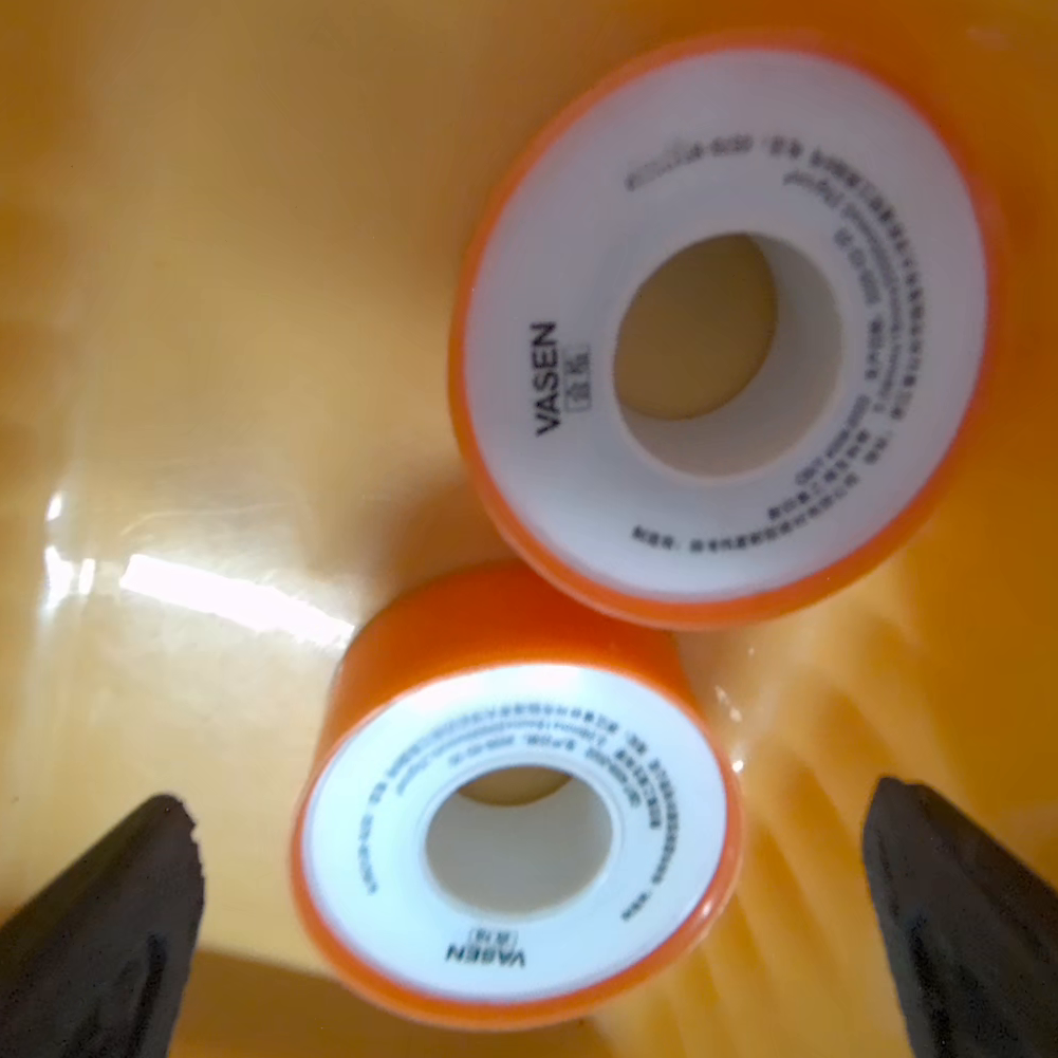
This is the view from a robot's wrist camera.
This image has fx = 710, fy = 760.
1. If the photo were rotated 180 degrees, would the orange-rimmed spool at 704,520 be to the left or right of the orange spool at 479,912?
Left.
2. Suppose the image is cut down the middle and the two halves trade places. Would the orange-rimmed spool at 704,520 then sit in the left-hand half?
Yes.
